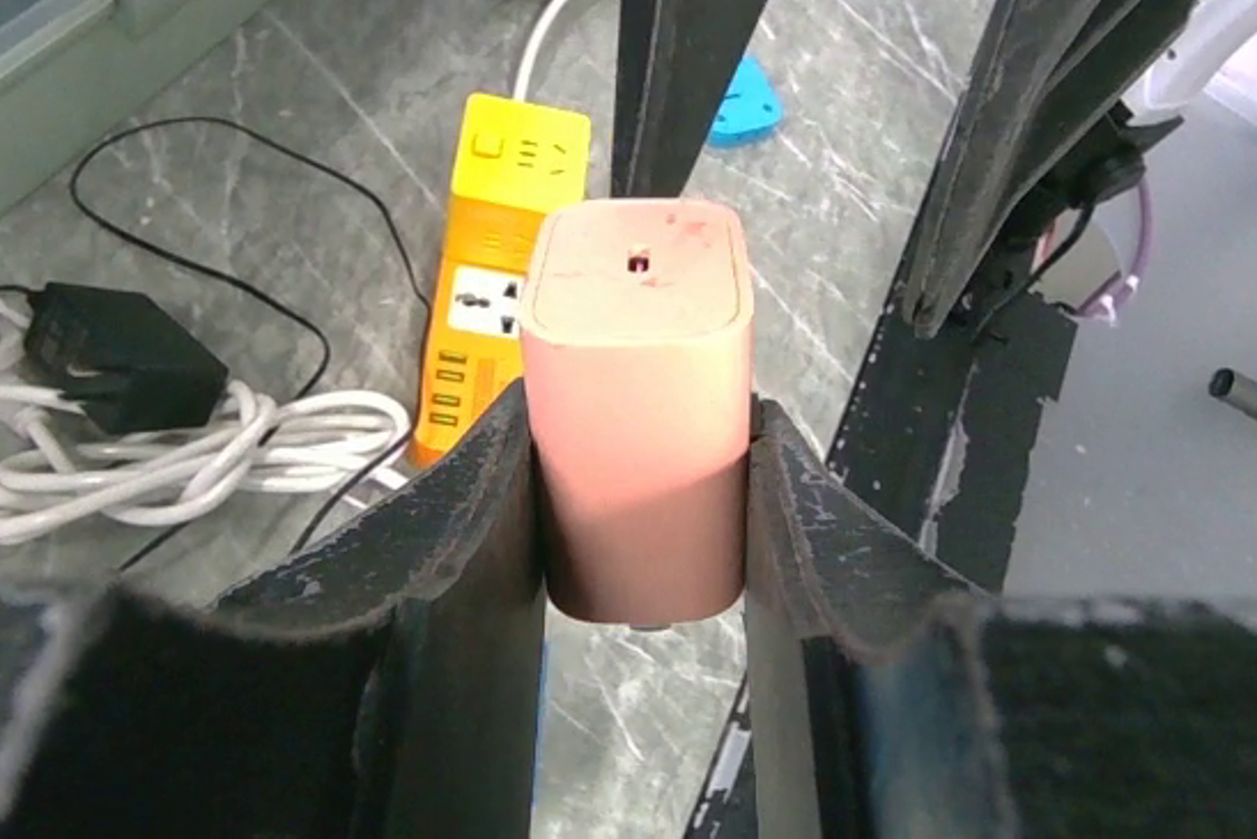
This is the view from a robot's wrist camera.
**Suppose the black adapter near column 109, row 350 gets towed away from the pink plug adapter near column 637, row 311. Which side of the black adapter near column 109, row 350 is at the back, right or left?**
right

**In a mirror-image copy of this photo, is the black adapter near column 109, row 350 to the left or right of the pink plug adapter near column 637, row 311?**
right

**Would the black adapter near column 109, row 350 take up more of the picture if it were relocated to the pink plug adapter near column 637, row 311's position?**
yes

